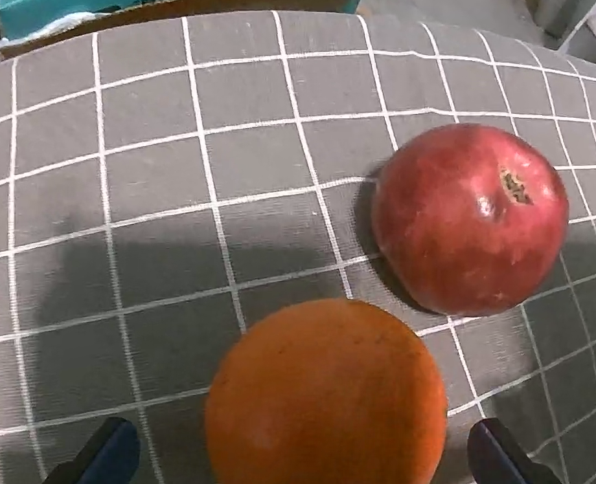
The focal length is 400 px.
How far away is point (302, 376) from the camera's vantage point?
0.079 m

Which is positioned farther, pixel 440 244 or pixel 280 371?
pixel 440 244

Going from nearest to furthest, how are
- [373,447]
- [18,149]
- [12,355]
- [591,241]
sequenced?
1. [373,447]
2. [12,355]
3. [18,149]
4. [591,241]

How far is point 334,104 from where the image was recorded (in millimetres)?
167

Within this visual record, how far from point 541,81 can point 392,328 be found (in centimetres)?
20.6

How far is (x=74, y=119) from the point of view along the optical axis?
14.2cm

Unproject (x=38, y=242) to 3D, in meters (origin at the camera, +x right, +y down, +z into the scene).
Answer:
(-0.096, -0.004, 0.125)

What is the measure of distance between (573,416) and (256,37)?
22.4cm

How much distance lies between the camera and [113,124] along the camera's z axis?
0.477ft

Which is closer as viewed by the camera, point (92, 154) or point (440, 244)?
point (440, 244)

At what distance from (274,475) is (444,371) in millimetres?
90

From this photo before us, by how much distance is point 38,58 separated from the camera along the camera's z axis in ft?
0.457

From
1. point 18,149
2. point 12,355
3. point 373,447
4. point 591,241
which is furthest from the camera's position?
point 591,241

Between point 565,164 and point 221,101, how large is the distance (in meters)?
0.189

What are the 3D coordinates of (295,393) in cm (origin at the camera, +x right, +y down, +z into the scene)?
(0.0, 3.1, 7.7)

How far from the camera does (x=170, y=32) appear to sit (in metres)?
0.152

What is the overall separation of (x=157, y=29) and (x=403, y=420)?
6.91 inches

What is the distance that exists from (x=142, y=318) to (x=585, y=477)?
8.10 inches

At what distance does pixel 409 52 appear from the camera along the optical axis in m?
0.177

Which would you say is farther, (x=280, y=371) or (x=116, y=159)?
(x=116, y=159)

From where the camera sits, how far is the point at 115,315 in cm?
12.4

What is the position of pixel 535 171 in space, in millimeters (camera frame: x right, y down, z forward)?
(73, -25, 107)

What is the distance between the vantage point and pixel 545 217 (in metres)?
0.105
